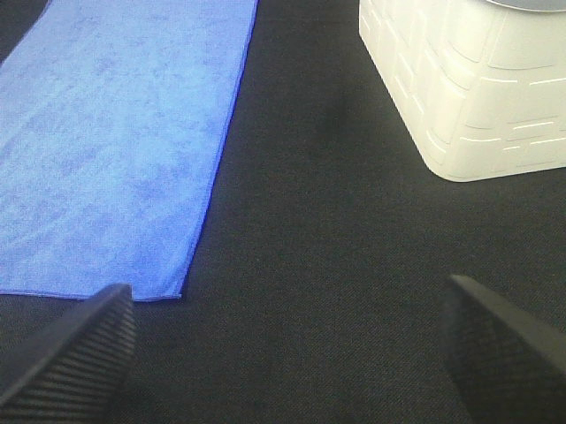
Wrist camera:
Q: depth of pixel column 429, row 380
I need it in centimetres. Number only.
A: 33
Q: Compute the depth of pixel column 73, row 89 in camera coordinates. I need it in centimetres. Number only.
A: 55
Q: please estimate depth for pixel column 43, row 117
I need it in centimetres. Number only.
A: 52
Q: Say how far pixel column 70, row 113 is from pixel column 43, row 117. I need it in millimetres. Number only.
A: 30
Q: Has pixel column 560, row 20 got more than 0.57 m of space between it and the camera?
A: no
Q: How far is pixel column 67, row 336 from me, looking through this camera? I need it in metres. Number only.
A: 0.09
